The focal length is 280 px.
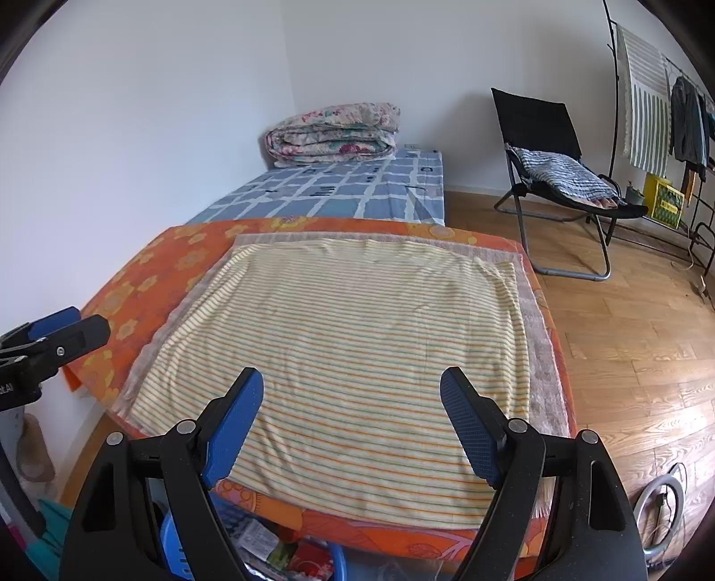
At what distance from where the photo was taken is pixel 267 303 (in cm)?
44.0

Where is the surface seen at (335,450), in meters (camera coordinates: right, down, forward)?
(-0.017, 0.161, 0.257)

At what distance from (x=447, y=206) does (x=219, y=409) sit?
5.409 feet

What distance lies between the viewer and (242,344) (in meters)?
0.375

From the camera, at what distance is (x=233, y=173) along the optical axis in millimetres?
1195

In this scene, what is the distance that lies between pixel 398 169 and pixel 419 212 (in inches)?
21.41

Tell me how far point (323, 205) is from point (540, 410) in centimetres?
79.9

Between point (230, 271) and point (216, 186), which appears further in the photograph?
point (216, 186)

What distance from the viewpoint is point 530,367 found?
307 mm

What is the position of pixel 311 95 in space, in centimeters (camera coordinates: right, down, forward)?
(-28.1, -138.3, 151.6)

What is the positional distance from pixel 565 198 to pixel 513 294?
64.0 cm

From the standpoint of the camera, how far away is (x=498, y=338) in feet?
1.133

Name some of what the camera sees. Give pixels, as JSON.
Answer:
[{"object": "wooden floor", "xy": [625, 335]}]

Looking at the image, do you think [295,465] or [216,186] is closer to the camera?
[295,465]

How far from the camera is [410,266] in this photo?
0.483 m

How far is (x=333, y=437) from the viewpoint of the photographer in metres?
0.268

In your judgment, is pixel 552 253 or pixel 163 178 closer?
pixel 163 178

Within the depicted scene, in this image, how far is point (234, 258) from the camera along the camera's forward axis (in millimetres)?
549
